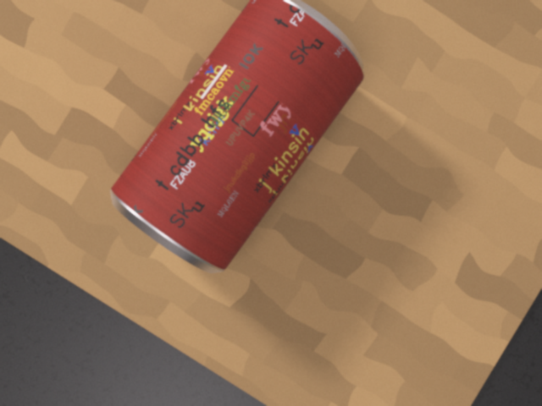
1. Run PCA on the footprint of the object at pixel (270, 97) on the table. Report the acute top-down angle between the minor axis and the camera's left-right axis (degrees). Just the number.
33
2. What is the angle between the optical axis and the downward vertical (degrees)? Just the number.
2
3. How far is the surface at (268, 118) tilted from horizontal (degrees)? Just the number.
19
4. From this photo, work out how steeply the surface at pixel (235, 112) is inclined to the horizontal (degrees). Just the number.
3
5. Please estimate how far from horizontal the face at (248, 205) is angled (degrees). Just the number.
49
